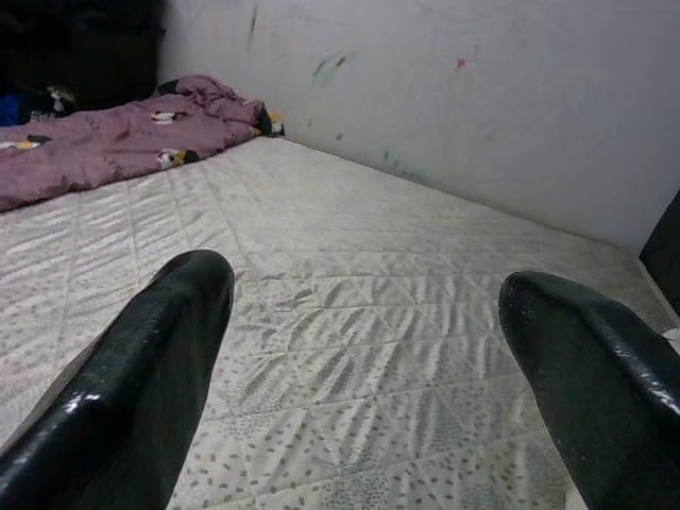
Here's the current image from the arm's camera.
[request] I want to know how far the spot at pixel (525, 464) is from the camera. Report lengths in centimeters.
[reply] 53.1 centimeters
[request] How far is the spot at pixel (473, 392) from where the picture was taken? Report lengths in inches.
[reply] 24.4 inches
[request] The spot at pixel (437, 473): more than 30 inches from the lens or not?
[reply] no
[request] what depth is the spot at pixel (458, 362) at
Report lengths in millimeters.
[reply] 670 millimeters
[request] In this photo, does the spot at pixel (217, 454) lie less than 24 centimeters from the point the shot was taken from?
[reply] no
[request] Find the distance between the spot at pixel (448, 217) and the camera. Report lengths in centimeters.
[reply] 118.5 centimeters
